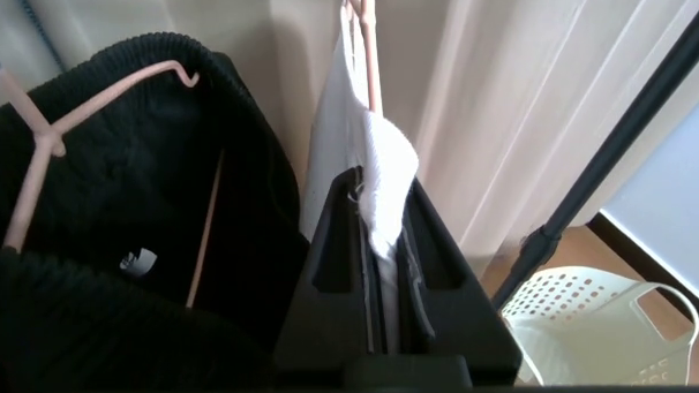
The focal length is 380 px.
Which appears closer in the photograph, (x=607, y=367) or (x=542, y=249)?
(x=542, y=249)

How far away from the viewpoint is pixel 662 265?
1135 mm

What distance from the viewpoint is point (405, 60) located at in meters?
0.476

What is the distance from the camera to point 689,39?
212 mm

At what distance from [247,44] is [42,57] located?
18.0 cm

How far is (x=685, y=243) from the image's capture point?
1.072 m

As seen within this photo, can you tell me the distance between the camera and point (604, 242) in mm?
1288

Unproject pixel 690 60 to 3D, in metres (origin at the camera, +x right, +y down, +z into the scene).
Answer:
(0.196, -0.078, 0.216)

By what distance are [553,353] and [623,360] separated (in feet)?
0.586

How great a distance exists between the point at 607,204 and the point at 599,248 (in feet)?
0.501

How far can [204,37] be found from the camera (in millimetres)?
366

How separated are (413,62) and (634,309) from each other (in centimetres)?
87.1

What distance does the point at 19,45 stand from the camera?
30.8 centimetres

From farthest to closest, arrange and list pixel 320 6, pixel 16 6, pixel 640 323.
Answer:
pixel 640 323, pixel 320 6, pixel 16 6

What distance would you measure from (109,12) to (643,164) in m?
1.329

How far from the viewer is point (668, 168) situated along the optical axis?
1.051 metres

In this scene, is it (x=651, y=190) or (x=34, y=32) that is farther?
(x=651, y=190)

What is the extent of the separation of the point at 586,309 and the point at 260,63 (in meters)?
1.060

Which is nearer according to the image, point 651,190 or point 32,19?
point 32,19

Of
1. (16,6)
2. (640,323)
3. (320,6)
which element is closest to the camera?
(16,6)

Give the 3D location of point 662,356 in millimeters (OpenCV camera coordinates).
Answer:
(707, 363, 849)

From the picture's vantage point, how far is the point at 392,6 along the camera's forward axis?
416mm

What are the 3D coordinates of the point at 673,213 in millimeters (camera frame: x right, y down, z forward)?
(930, 50, 1078)
